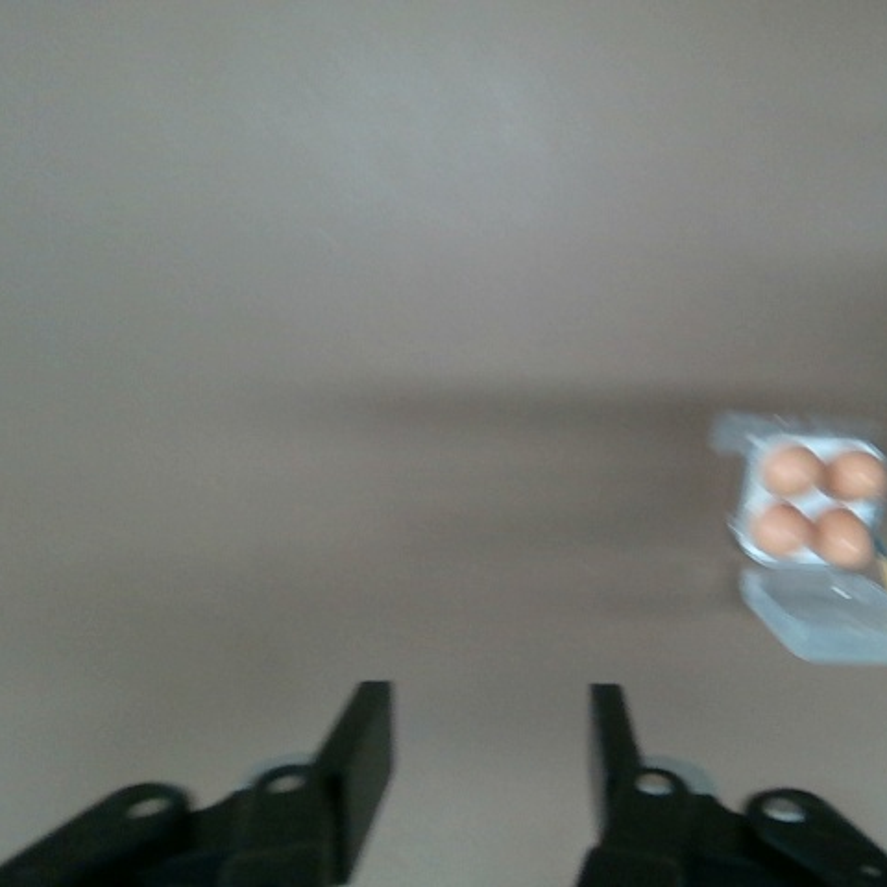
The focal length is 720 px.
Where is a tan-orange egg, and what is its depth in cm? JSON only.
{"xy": [843, 544], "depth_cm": 52.6}
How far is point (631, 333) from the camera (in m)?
0.520
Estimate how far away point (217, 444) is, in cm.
51.2
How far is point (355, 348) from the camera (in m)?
0.503
